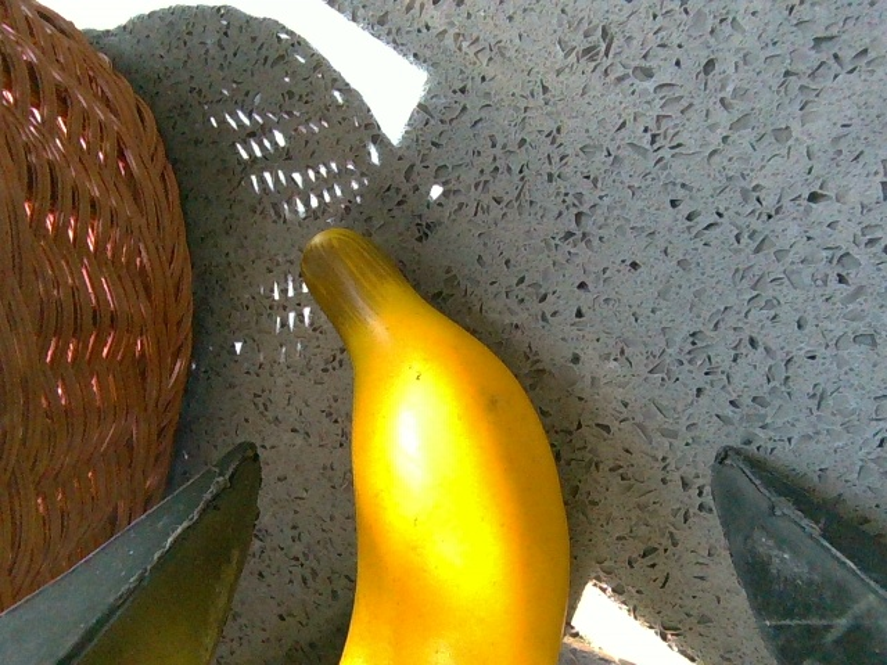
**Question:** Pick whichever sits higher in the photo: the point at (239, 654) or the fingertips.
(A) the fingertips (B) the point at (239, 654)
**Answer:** A

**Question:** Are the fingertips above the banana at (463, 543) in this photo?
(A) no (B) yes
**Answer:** B

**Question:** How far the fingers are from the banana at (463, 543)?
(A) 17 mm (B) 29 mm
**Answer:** A

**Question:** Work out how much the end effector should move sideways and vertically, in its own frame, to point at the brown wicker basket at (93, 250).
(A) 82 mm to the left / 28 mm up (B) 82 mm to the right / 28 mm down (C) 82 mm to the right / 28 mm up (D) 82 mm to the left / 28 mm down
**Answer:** A

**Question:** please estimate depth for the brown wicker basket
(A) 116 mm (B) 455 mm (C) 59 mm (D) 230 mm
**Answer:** A

